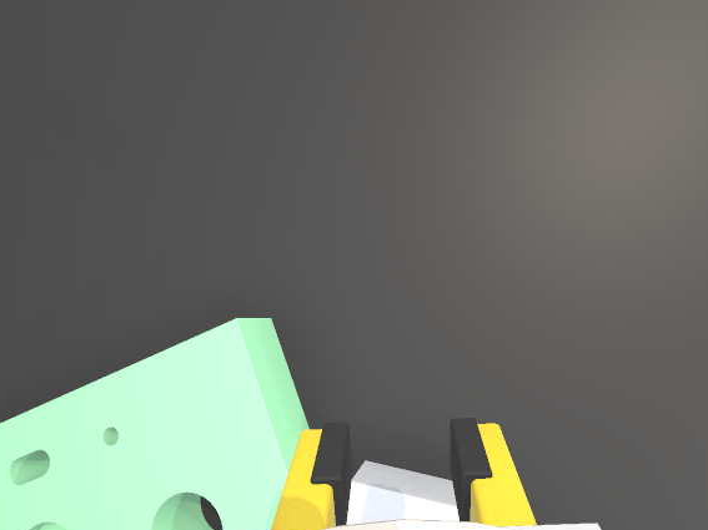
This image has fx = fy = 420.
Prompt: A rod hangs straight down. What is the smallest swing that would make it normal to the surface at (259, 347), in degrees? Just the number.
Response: 90

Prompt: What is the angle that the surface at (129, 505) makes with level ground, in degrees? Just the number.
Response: 0

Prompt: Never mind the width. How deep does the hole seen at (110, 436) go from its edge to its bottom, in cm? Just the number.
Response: 0.8

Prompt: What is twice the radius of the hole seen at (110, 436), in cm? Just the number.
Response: 0.9

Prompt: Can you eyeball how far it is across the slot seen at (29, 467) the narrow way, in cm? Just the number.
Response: 1.4

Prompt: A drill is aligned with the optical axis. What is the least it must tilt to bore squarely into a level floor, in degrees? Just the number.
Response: 17

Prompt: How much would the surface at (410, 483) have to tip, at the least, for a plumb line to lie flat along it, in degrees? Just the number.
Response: 0

